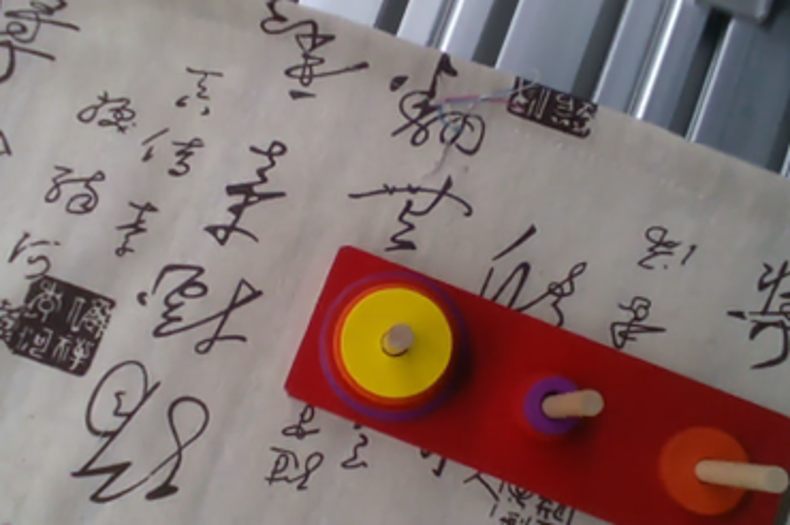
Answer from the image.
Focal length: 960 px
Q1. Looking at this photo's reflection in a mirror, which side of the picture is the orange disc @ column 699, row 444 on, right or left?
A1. left

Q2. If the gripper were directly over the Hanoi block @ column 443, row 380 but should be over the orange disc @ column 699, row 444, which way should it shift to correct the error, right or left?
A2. right

